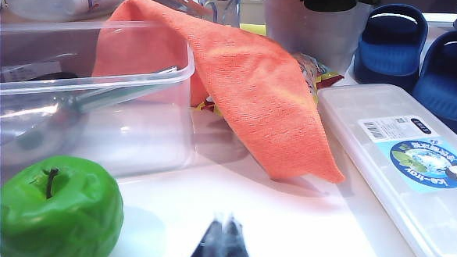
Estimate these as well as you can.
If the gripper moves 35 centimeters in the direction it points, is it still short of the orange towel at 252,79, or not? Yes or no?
No.
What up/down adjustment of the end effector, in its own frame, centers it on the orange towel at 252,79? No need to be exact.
9 centimeters down.
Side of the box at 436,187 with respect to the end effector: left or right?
Right.
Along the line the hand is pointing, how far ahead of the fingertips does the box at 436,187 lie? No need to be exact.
Around 14 centimeters.
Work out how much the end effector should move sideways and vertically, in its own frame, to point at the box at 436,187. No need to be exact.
15 centimeters right and 13 centimeters down.
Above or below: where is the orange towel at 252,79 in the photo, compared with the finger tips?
Above.
